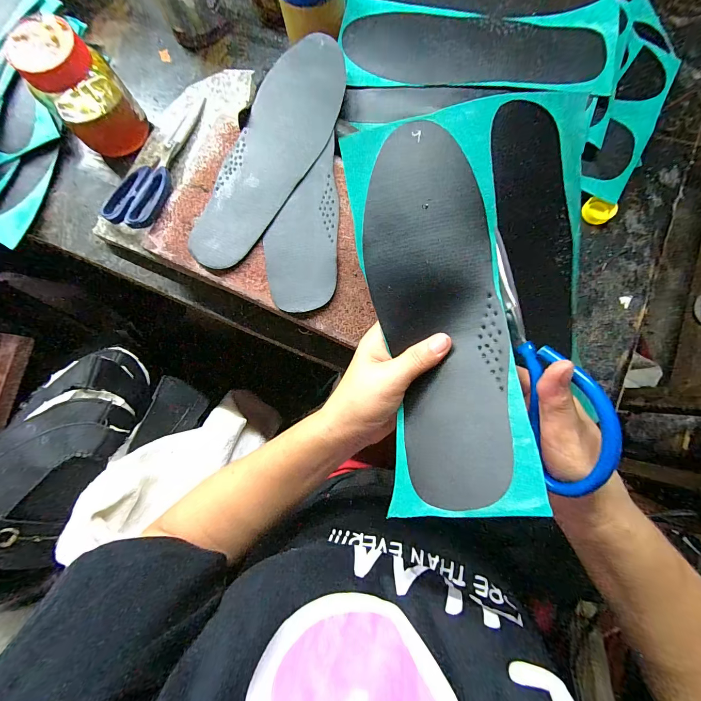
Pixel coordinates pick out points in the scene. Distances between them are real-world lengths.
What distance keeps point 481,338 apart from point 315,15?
0.421m

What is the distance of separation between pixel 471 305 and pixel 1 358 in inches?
27.25

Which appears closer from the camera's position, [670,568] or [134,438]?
[670,568]

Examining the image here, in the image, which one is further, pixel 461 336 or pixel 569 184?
pixel 569 184

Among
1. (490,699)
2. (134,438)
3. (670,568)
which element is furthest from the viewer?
(134,438)

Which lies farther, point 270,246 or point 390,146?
point 270,246

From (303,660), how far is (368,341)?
203 millimetres

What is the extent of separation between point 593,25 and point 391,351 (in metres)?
0.424

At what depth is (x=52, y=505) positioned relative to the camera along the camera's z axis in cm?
38.0

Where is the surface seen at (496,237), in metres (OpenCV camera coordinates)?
(0.112, -0.087, 0.236)

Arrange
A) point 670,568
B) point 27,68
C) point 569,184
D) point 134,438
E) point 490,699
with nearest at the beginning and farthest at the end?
1. point 490,699
2. point 670,568
3. point 569,184
4. point 27,68
5. point 134,438

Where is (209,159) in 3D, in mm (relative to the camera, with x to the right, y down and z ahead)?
(-157, -212, 343)

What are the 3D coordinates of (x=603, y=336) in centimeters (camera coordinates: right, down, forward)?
(26.3, -1.4, 32.2)

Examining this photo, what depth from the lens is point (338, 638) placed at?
19.4cm

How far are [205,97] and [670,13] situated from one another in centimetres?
60.2

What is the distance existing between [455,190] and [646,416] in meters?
0.967

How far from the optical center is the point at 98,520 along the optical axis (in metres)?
0.351

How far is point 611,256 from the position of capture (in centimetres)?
33.7

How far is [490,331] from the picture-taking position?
0.224m

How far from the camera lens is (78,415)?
397mm

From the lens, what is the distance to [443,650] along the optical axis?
201mm

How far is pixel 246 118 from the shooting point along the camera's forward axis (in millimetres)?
341

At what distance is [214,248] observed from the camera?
1.045 ft
